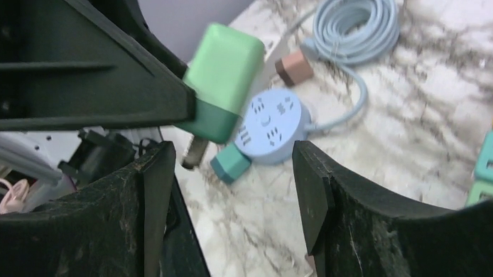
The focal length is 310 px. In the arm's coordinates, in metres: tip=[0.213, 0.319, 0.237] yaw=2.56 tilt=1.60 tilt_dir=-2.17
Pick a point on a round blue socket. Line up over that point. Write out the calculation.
Round blue socket: at (273, 123)
Spot straight below the gripper: (234, 146)
Error right in the picture ≈ -0.070 m (measured in the arm's xy plane; from this camera angle, the point appears right of the landing spot)
Error up in the picture ≈ 0.174 m
Picture right, in the arm's axes = (cos(yaw), sin(yaw)) = (cos(2.56), sin(2.56)) = (-0.836, 0.549)
Picture up, in the arm's axes = (-sin(yaw), cos(yaw)) = (-0.549, -0.836)
Move = error right × picture right + error up × picture up = -0.070 × (-0.836, 0.549) + 0.174 × (-0.549, -0.836) = (-0.037, -0.184) m
Goal = tip + move = (0.213, 0.319) + (-0.037, -0.184) = (0.176, 0.135) m
Distance to move = √((-0.037)² + (-0.184)²) = 0.188 m
Already lined up (within 0.02 m)? 0.188 ≥ 0.02, so no
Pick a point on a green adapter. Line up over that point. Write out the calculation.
Green adapter: at (222, 82)
Spot straight below the gripper: (234, 146)
Error right in the picture ≈ 0.017 m (measured in the arm's xy plane; from this camera angle, the point appears left of the landing spot)
Error up in the picture ≈ 0.003 m
Picture right, in the arm's axes = (cos(yaw), sin(yaw)) = (cos(2.56), sin(2.56)) = (-0.836, 0.549)
Picture up, in the arm's axes = (-sin(yaw), cos(yaw)) = (-0.549, -0.836)
Move = error right × picture right + error up × picture up = 0.017 × (-0.836, 0.549) + 0.003 × (-0.549, -0.836) = (-0.016, 0.007) m
Goal = tip + move = (0.213, 0.319) + (-0.016, 0.007) = (0.197, 0.326) m
Distance to move = √((-0.016)² + 0.007²) = 0.017 m
Already lined up (within 0.02 m)? 0.017 < 0.02, so yes
